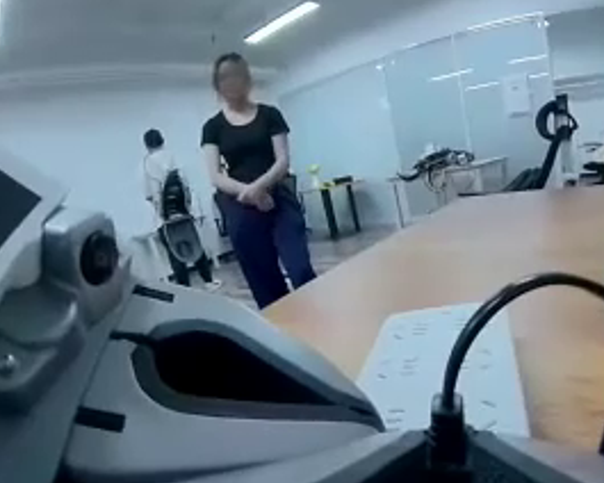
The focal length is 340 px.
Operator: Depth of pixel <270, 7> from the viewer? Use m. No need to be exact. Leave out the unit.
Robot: 4.6
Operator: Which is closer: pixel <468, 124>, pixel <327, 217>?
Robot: pixel <468, 124>
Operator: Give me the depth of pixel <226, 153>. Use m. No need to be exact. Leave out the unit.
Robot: 1.7
